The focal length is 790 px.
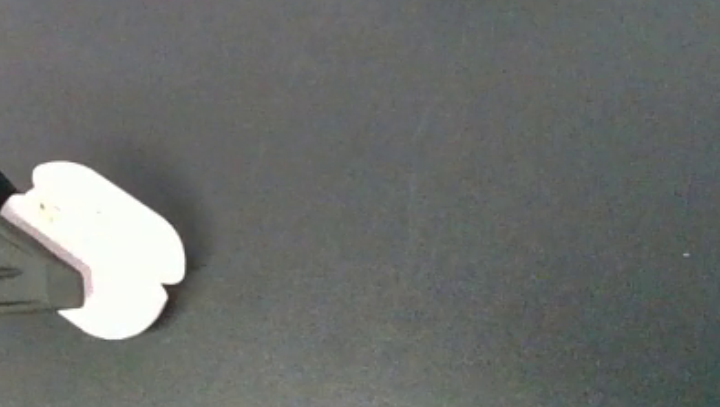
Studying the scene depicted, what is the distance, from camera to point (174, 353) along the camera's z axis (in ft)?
0.88

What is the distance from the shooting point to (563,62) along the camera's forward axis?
260mm

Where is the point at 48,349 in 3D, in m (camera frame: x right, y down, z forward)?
(-0.120, 0.057, 0.290)

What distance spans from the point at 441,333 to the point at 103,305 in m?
0.11

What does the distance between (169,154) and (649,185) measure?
168 millimetres

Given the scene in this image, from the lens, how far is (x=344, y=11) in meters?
0.30

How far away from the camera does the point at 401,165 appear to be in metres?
0.27

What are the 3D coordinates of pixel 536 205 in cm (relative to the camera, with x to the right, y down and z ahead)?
(5.0, 0.1, 24.5)

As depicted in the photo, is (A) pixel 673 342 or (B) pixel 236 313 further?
(B) pixel 236 313

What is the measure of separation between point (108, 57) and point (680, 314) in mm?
243

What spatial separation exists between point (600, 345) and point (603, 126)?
2.54 inches

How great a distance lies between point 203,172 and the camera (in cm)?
29.5

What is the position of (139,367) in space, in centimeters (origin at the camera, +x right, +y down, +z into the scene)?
(-7.8, 5.8, 27.2)

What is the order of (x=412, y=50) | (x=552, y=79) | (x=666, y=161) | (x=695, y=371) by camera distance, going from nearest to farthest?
(x=695, y=371) → (x=666, y=161) → (x=552, y=79) → (x=412, y=50)

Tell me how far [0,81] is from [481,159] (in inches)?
9.49

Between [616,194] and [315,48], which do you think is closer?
[616,194]

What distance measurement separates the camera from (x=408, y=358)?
0.24 metres

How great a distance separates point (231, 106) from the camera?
302 mm

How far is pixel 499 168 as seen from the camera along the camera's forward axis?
0.833 ft

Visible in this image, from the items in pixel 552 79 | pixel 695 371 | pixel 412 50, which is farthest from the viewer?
pixel 412 50

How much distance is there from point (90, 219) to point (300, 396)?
0.317 feet

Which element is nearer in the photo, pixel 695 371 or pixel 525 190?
pixel 695 371

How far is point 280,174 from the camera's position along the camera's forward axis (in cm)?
28.2
